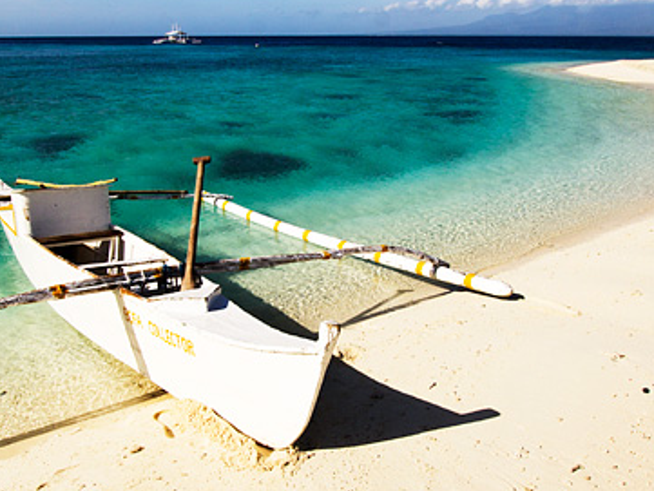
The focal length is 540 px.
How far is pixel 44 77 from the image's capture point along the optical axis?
41077 millimetres

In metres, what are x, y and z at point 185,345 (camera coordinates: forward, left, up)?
(5.23, 1.43, -0.99)

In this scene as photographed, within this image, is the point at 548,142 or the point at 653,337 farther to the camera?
the point at 548,142

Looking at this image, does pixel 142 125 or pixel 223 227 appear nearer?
pixel 223 227

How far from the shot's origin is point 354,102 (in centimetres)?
3110

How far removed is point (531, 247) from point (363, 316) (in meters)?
4.73

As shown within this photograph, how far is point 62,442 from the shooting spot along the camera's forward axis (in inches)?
210

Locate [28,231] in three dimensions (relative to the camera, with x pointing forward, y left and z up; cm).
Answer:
(827, 485, 23)

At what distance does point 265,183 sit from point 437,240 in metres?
6.20

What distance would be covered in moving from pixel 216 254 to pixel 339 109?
1959 centimetres

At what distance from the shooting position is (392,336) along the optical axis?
23.9ft

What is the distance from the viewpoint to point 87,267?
7.18 meters

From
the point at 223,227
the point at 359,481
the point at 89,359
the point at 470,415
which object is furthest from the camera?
the point at 223,227

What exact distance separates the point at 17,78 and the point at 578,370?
4463cm

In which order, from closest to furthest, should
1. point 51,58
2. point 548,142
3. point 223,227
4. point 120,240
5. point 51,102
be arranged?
1. point 120,240
2. point 223,227
3. point 548,142
4. point 51,102
5. point 51,58

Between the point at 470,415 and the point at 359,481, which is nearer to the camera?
the point at 359,481

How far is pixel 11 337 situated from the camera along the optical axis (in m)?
7.26

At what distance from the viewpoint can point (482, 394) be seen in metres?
5.86

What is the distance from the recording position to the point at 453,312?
793 centimetres

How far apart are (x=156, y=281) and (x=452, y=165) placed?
13.0 meters

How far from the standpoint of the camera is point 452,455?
4949mm

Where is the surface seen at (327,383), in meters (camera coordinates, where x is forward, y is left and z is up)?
(6.09, 0.03, -1.56)

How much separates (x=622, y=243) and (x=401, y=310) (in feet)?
16.4
